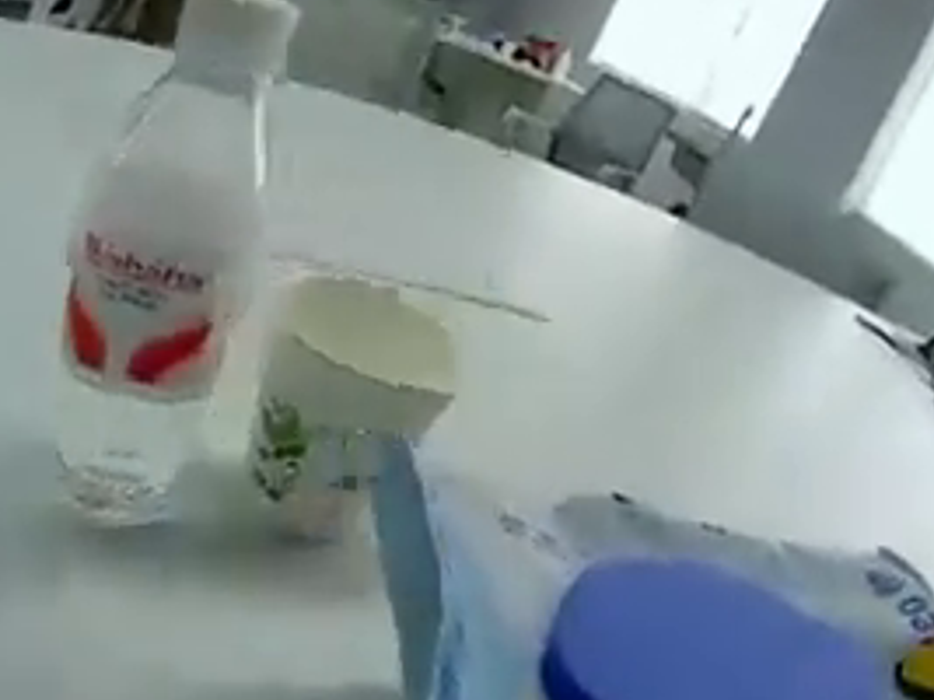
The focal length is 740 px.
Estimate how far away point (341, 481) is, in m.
0.255
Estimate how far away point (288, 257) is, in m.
0.472
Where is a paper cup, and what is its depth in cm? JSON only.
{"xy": [355, 379], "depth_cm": 22.8}
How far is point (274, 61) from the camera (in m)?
0.177
